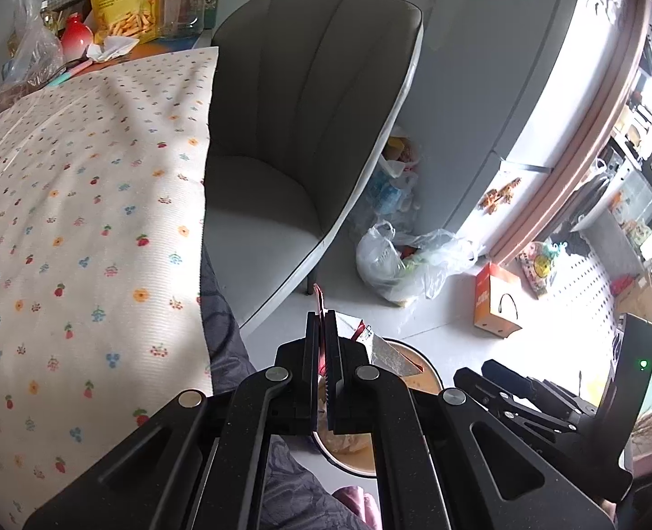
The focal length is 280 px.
Going by depth from the camera, is point 215,338 the nearer one relative to point 319,323? True or false? false
distance from camera to point 396,267? A rough figure will do. 0.88 meters
Distance between point 223,204 and point 396,267 please
A rough figure will do. 0.57 meters
Next, the distance between point 351,37 and point 268,389. A rough figure will do. 0.56 meters
How much extra depth does point 223,204 have over point 217,364? A rough figure will do. 0.26 meters
